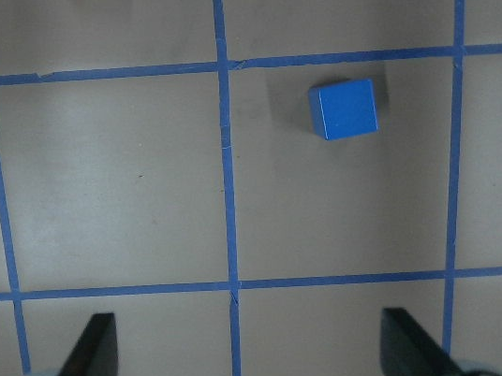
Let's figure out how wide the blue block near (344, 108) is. Around 2.3 inches
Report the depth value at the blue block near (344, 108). Around 15.8 inches
